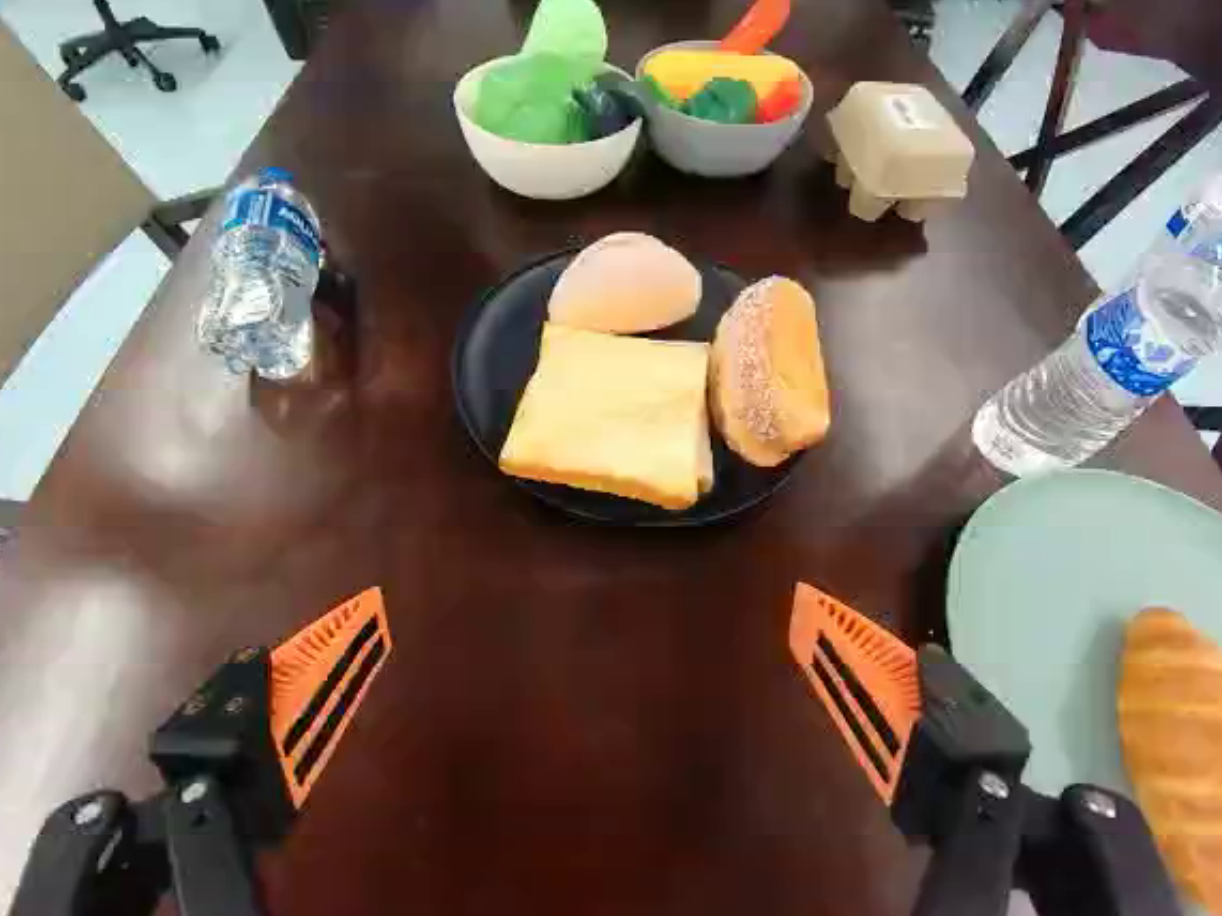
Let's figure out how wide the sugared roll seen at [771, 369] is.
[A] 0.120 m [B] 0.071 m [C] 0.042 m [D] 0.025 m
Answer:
[B]
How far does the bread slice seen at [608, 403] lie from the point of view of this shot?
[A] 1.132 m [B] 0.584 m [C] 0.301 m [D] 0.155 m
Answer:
[C]
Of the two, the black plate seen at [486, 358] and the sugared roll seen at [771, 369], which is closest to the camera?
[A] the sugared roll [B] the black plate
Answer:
[A]
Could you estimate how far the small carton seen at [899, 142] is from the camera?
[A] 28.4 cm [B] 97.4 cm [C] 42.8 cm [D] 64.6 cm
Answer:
[C]
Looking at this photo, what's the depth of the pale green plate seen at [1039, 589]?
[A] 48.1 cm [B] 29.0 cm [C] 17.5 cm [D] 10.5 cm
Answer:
[B]
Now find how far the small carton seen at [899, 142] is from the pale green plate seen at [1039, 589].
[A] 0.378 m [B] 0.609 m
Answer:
[A]
